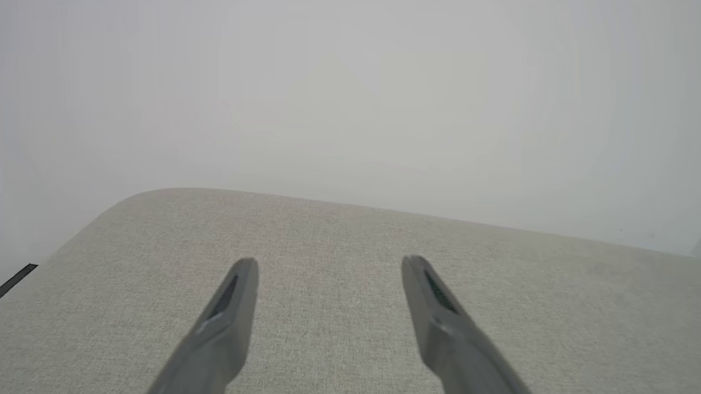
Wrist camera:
Please tell me the depth of the spot at (361, 376) as seen from the camera. Tell me briefly. -> Its depth is about 24.9 cm.
Tell me how far into the scene the spot at (0, 65) sits, measured from the camera. Tell me briefly. -> The camera is 50.1 cm from the spot at (0, 65).
depth of the spot at (665, 387)
Tell me briefly. -> 26.5 cm.
Which is nearer in depth, the spot at (118, 279) or the spot at (486, 31)? Tell me briefly. -> I'd say the spot at (118, 279).
Distance of the spot at (379, 166) from the lens? Tell me briefly. -> 62.6 cm from the camera.
